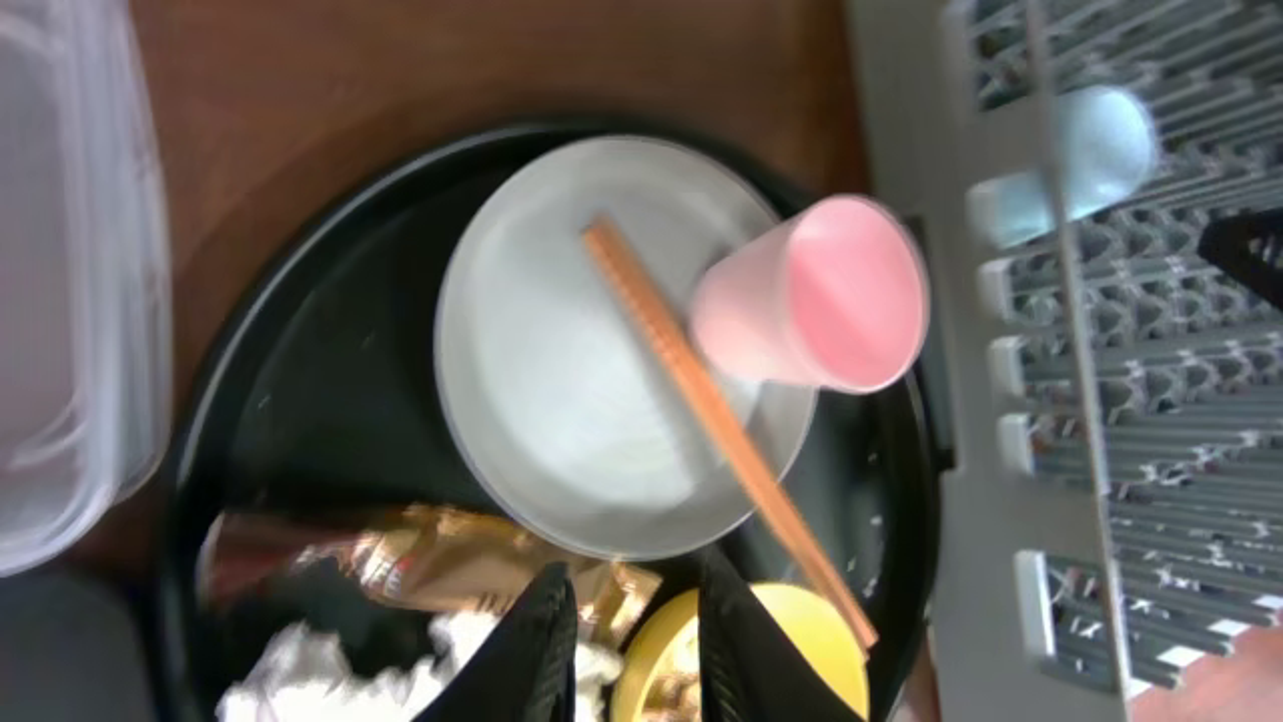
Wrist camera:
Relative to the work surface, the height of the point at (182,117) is 0.0cm.
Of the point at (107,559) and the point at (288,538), the point at (288,538) is higher.
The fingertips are 19.4cm off the work surface.
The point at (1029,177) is 8.7cm above the work surface.
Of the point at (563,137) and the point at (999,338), the point at (999,338) is higher.
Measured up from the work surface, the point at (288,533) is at 3.8cm.
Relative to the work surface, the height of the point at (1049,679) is 6.7cm.
